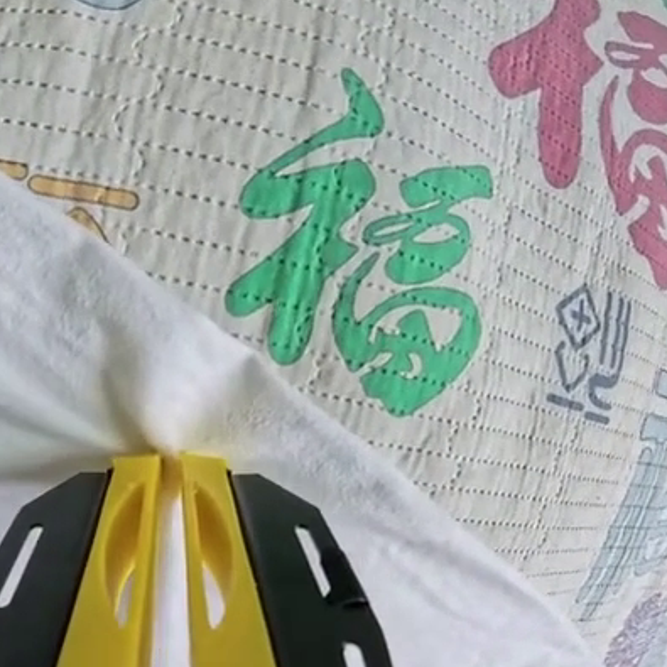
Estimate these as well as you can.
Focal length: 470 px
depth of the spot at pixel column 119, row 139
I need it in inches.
5.5 inches
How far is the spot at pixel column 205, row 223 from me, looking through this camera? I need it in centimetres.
15.2 centimetres
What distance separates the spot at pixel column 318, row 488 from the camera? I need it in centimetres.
16.8 centimetres
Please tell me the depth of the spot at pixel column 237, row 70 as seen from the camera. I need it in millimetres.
155 millimetres
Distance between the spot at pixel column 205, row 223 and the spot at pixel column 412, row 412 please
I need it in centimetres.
10.3 centimetres
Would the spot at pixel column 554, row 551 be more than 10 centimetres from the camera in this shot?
yes
